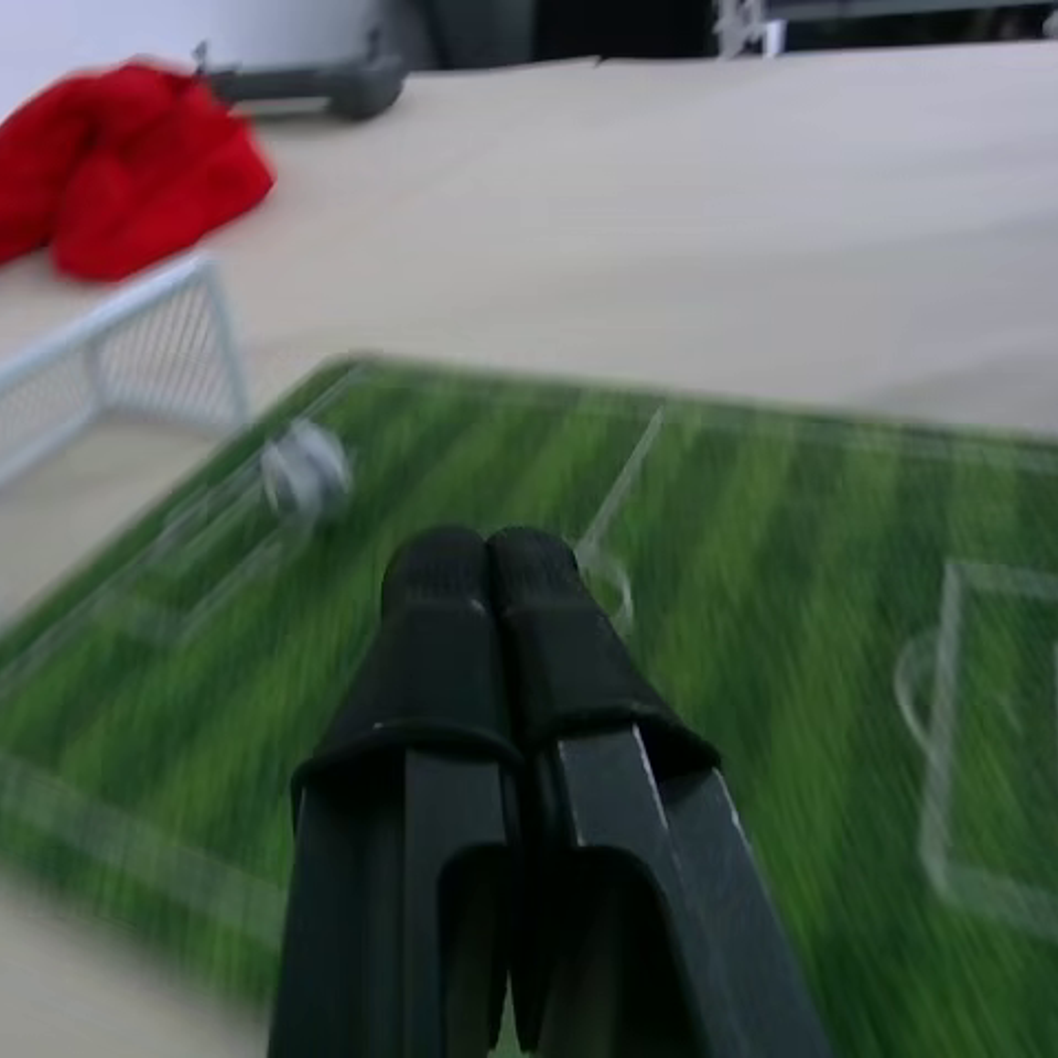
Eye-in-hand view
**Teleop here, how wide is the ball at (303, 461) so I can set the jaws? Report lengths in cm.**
2.2 cm

